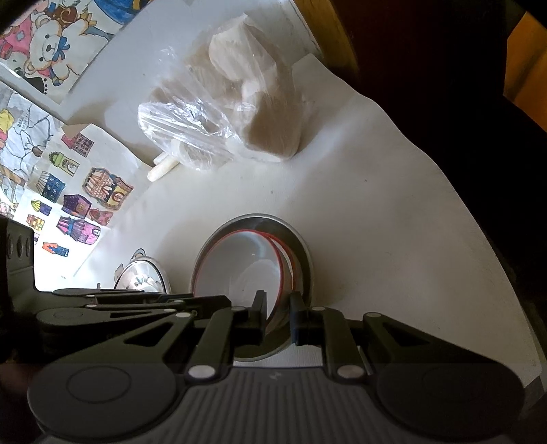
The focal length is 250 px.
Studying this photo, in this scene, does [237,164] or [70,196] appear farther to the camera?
[70,196]

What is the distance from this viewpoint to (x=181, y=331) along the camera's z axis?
2.93 inches

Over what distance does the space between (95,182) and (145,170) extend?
0.107 meters

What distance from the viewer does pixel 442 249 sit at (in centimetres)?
17.0

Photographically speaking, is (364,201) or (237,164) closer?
(364,201)

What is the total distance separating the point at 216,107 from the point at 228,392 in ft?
0.825

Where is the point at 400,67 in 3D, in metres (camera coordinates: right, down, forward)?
(0.159, -0.222, 0.248)

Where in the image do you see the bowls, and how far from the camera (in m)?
(236, 266), 0.188 m

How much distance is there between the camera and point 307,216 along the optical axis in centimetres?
24.5

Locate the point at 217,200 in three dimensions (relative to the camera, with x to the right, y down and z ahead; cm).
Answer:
(-8.0, -4.8, 32.1)

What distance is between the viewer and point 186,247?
322 millimetres

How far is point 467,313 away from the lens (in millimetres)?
143

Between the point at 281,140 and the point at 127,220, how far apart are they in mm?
364

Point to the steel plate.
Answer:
(301,252)

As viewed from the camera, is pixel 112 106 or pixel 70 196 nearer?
pixel 112 106

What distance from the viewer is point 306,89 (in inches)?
12.37

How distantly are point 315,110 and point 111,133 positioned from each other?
32.5 cm

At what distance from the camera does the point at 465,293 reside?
0.489 ft

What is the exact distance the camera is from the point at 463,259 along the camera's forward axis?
0.518 ft
